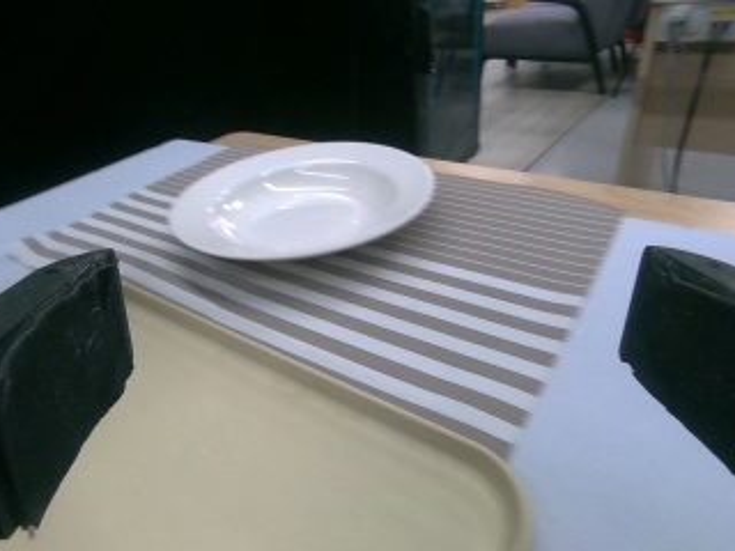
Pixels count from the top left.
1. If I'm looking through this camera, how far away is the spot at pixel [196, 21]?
Its depth is about 1037 millimeters.
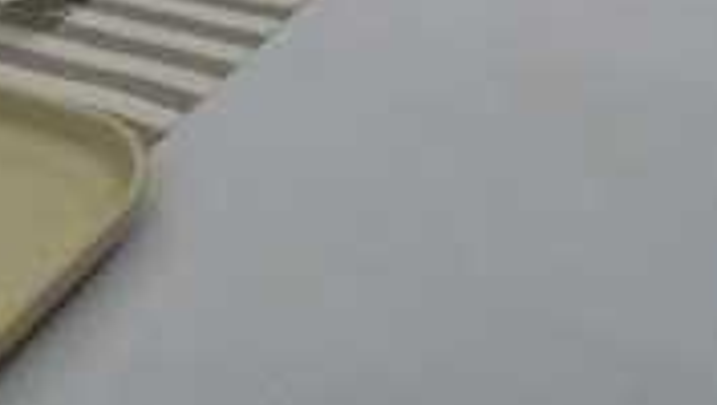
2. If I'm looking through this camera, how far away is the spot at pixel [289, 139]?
Its depth is about 263 millimeters.
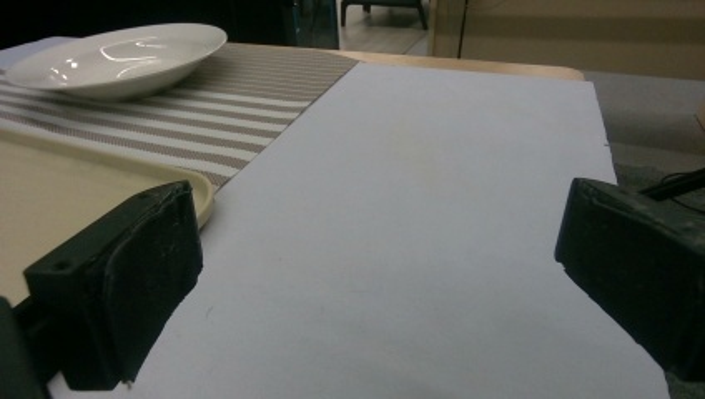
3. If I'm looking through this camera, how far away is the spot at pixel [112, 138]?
Its depth is about 305 millimeters.
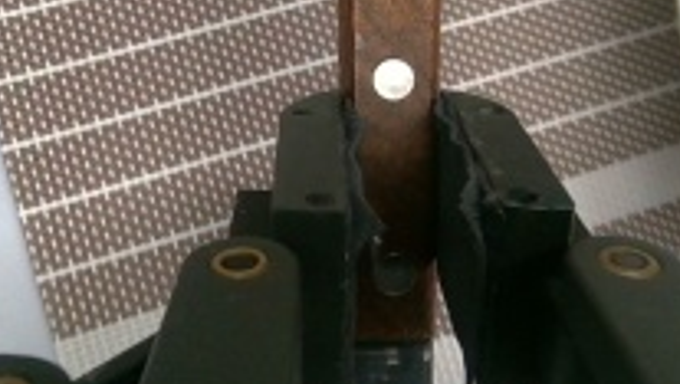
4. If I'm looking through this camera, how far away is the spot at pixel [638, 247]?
Its depth is about 78 millimeters.
